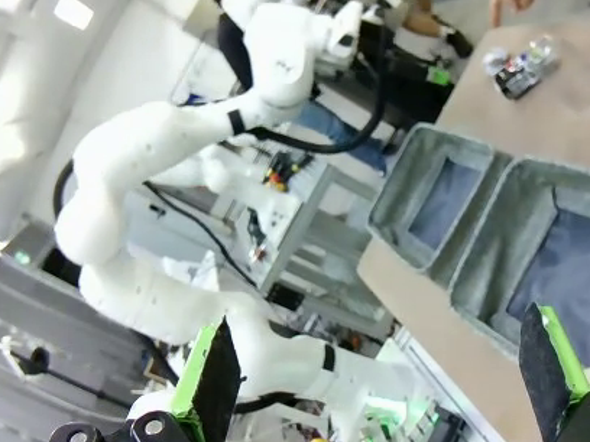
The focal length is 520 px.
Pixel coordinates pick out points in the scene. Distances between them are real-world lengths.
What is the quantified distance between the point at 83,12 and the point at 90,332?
120.89 inches

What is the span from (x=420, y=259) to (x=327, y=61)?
368mm

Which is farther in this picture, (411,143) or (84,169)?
(411,143)

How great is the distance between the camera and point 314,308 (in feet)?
7.711

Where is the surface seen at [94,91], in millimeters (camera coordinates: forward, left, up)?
(5957, 2435, 1512)

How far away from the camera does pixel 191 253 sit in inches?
124.69

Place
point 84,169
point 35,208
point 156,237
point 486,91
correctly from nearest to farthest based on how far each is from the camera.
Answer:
1. point 84,169
2. point 486,91
3. point 156,237
4. point 35,208

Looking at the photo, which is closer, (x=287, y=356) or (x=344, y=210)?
(x=287, y=356)

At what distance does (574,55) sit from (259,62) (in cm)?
51.7

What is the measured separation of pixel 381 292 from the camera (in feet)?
3.207

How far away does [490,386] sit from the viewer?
623mm

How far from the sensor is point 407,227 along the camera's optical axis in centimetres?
98.9

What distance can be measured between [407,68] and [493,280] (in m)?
1.926

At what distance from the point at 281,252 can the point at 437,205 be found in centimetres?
123.5

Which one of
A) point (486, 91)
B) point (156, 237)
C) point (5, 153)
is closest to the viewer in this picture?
point (486, 91)

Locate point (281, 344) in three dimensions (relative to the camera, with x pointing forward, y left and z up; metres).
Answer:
(0.908, 0.026, -0.215)

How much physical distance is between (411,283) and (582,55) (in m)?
0.477

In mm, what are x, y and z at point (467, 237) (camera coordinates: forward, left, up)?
(728, -244, -25)

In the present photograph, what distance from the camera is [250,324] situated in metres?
0.888

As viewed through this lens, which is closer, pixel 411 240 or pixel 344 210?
pixel 411 240

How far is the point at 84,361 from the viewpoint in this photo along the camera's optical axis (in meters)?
4.434

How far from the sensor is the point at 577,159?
0.648 metres

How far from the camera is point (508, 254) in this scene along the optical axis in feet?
2.173
